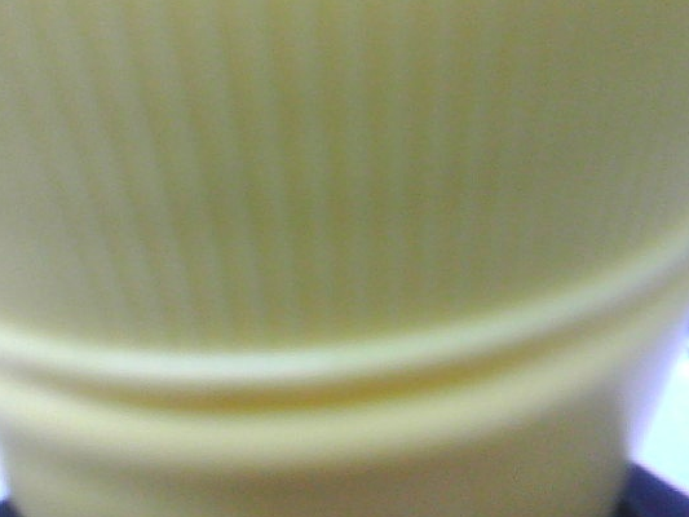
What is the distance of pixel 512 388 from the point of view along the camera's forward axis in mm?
148

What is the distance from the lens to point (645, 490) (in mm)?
76

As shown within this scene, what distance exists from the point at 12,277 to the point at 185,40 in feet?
0.128

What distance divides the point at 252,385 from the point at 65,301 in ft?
0.093

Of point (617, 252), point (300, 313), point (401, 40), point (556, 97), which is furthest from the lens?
point (617, 252)

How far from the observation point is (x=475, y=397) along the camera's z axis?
0.324 ft

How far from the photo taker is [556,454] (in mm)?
127

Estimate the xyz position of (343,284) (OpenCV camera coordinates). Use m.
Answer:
(0.000, 0.004, 0.084)

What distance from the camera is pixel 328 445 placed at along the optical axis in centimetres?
8.9

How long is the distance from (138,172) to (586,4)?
0.262 feet

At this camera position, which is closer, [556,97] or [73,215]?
[73,215]

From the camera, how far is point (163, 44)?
0.202ft

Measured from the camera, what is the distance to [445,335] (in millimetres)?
99

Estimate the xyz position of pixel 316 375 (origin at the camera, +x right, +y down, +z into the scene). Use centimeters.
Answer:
(-0.4, 1.7, 9.2)

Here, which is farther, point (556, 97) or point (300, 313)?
point (556, 97)

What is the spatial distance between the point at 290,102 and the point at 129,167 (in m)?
0.019

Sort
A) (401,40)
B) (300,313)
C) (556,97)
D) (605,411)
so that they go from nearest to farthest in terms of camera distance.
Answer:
(401,40), (300,313), (556,97), (605,411)

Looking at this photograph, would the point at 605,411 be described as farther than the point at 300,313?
Yes

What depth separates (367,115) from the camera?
0.067 metres

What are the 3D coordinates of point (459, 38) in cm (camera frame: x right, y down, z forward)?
(1.1, -2.2, 6.4)

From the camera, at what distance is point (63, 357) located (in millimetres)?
84

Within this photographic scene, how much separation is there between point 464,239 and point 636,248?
12.3 centimetres
